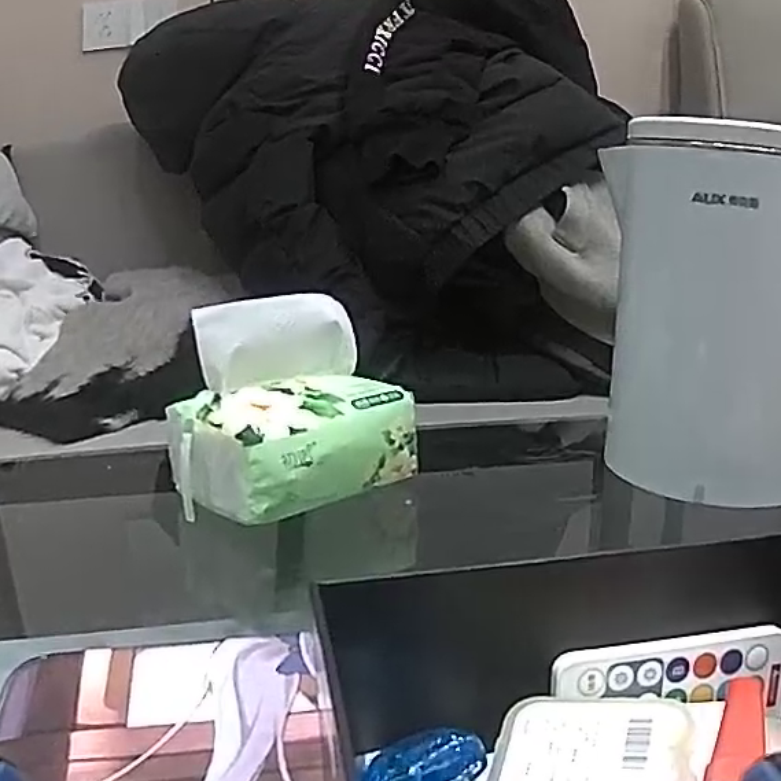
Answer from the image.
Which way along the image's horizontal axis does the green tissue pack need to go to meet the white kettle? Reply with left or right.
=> right
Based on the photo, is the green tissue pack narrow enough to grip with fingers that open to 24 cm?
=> yes
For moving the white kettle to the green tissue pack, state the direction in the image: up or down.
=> down
